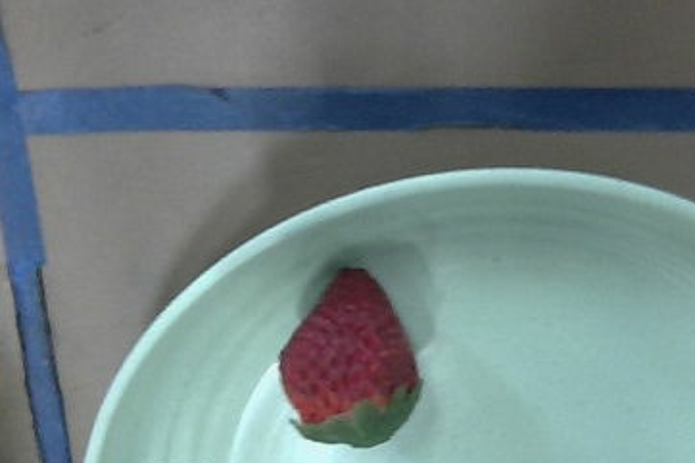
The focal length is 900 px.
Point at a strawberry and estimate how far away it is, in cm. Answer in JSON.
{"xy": [350, 377], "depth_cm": 19.0}
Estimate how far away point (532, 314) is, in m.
0.208
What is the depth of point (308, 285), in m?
0.199
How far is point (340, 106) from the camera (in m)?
0.197
